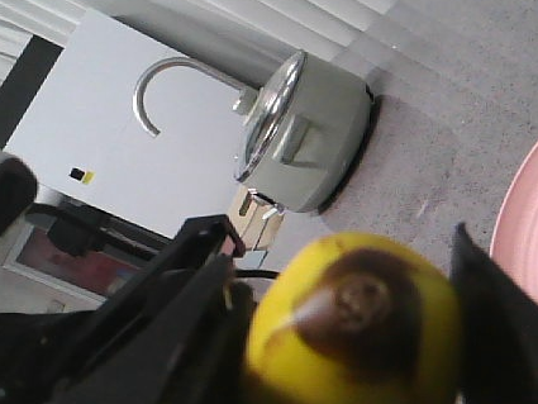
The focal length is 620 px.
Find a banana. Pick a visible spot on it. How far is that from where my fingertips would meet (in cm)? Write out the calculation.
Where the fingertips would meet: at (351, 299), depth: about 11.7 cm
Banana: at (352, 359), depth: about 8.0 cm
Ahead = object depth - fingertip depth = 8.0 - 11.7 = -3.7 cm
Right of the fingertips: about -0.1 cm
Down from the fingertips: about -0.2 cm
Distance = sqrt(ahead^2 + right^2 + down^2) = sqrt((-3.7)^2 + (-0.1)^2 + (-0.2)^2) = 3.7 cm
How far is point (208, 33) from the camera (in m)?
1.818
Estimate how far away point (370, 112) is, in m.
1.018
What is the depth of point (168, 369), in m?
0.074
